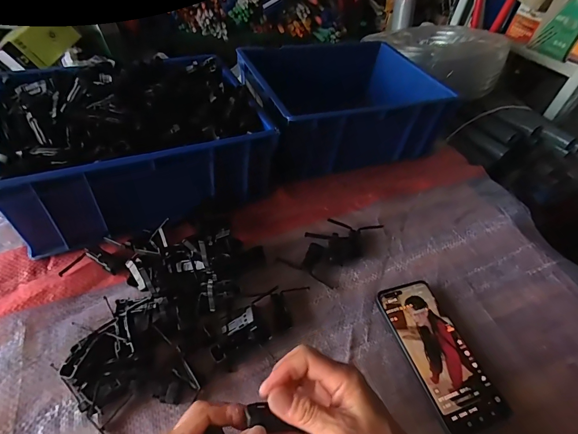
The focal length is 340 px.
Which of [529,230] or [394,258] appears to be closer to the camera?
[394,258]

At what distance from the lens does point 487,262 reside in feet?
1.644

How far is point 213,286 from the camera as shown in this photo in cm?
37.1

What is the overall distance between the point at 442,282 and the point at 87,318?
447 mm

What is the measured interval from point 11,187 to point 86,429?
24.3 cm

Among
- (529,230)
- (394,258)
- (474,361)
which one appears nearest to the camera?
(474,361)

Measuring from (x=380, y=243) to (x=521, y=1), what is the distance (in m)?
0.898

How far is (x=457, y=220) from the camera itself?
0.551 metres

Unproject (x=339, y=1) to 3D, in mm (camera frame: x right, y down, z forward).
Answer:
(253, -1064, 1667)

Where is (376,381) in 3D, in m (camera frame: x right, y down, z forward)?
(0.095, 0.179, 0.367)

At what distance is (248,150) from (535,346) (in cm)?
43.8

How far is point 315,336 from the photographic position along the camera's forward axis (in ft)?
1.286

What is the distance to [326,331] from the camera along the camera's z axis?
39.8cm

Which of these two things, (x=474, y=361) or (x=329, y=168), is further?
(x=329, y=168)

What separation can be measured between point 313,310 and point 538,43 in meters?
0.966

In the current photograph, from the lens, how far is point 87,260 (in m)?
0.413

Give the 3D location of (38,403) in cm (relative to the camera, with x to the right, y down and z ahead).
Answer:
(-23.7, 17.7, 31.6)

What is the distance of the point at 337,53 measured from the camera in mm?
731

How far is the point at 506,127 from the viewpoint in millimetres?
766

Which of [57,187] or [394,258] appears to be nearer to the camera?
[57,187]

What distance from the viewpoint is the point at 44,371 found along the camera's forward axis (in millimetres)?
335

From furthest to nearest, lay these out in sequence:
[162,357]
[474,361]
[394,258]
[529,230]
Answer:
[529,230] > [394,258] > [474,361] > [162,357]

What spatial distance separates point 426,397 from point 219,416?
226 millimetres
